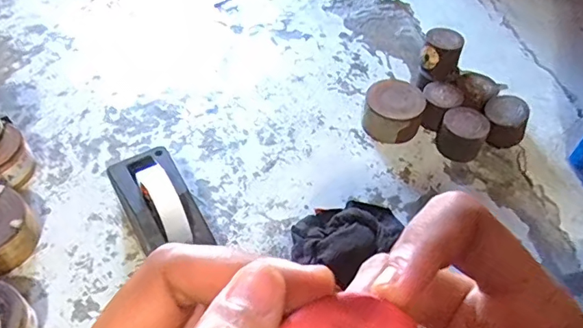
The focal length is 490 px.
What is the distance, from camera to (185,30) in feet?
3.13

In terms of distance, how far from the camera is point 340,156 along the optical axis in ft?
2.43

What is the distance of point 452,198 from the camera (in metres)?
0.15

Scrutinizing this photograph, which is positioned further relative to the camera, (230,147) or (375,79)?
(375,79)

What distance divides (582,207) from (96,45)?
2.744 feet

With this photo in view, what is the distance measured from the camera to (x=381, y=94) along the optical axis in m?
0.76

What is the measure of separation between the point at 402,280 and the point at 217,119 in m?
0.68

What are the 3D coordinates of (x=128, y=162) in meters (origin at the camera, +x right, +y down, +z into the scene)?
(-0.199, -0.002, 0.598)

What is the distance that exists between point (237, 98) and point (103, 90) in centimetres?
22.8

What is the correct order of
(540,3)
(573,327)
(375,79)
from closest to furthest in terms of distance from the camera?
(573,327) → (375,79) → (540,3)

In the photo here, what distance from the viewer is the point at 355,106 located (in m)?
0.81

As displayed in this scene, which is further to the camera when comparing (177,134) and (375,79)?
(375,79)

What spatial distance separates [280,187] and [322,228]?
9.4cm

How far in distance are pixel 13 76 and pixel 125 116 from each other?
0.765ft

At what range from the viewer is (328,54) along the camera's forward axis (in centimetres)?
90.6

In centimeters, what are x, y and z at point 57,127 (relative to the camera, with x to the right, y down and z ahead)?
(-36.4, -5.7, 75.9)

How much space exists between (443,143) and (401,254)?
0.66m

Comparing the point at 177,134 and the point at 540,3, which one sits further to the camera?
the point at 540,3

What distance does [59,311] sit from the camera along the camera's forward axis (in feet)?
1.87

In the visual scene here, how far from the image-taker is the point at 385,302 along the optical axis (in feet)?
0.42

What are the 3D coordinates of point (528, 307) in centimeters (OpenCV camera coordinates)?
(7.4, 4.4, 15.4)

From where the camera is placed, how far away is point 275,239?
2.103ft

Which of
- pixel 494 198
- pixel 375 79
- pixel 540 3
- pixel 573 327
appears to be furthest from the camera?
pixel 540 3
